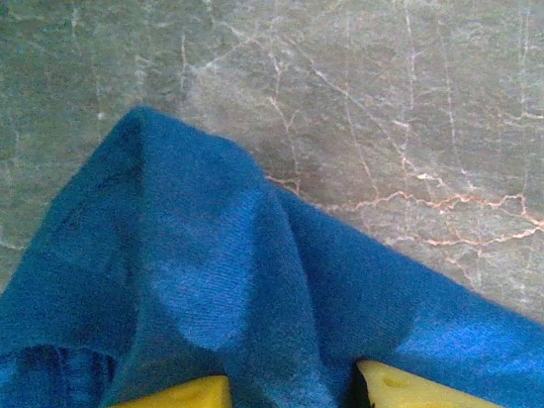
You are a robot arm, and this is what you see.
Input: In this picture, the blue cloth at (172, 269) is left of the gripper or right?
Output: left
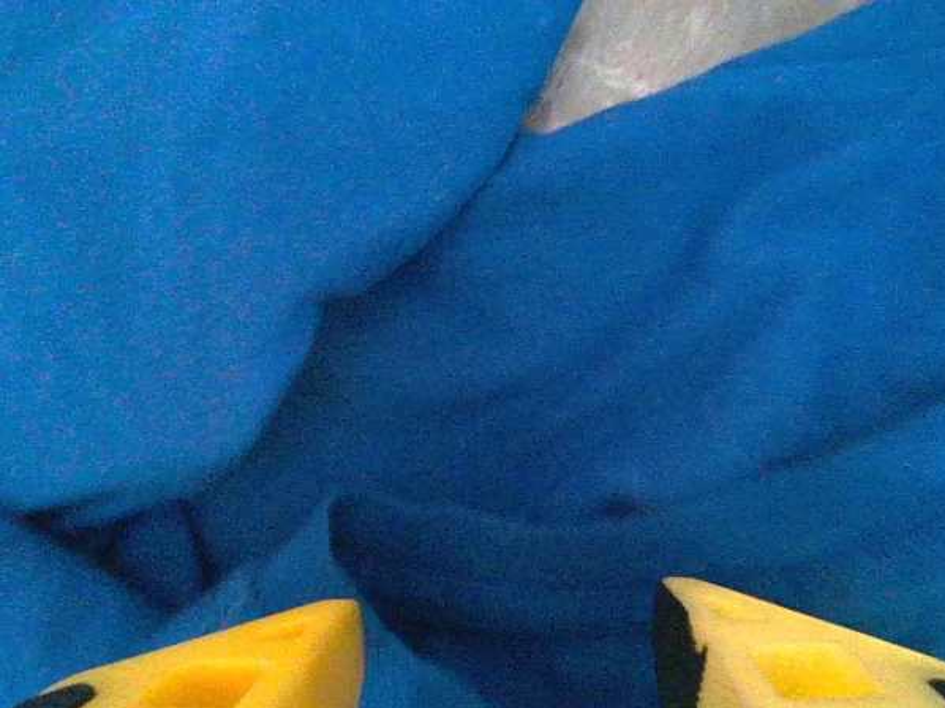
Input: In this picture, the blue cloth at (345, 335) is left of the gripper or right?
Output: left
